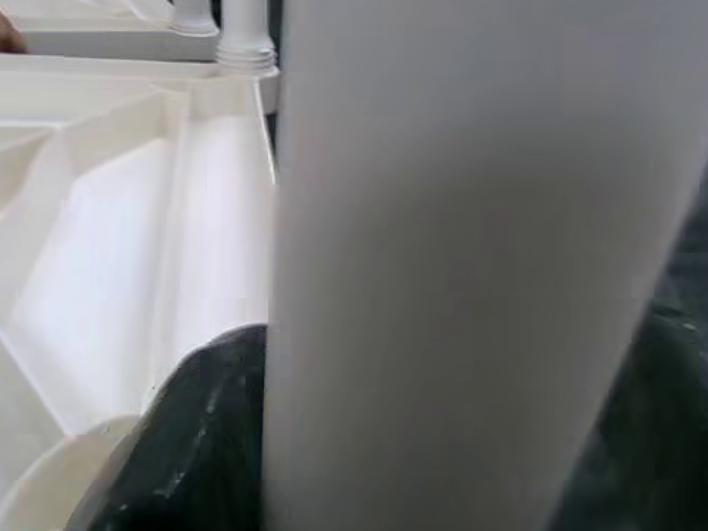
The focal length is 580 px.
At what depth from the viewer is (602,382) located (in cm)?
6.2

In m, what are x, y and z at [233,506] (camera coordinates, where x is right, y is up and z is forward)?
(-0.013, -0.026, 0.066)

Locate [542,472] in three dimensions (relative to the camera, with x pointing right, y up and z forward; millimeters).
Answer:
(21, -23, 64)

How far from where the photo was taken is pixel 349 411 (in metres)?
0.059

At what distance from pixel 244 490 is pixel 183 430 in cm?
1.1

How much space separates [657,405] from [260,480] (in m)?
0.048

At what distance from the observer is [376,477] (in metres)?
0.062

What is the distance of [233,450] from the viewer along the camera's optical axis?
0.067m

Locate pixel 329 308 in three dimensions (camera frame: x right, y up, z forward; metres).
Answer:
(-0.002, -0.004, 0.058)

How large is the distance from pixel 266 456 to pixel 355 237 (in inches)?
1.25

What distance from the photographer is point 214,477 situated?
0.063 m

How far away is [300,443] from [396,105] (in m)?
0.037

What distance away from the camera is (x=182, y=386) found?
71 mm

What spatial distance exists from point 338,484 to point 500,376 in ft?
0.071

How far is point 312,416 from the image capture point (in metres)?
0.062

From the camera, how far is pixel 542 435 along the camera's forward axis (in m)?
0.060

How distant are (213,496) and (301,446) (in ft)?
0.033

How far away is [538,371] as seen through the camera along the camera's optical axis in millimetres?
56
